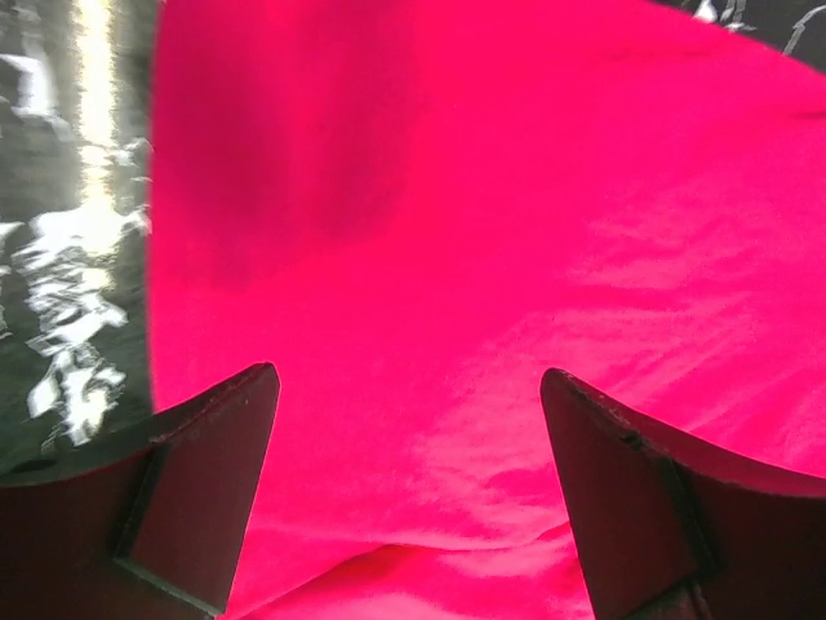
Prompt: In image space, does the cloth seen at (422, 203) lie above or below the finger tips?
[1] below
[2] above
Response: [2]

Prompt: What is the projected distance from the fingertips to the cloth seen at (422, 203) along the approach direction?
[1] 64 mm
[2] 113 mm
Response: [1]

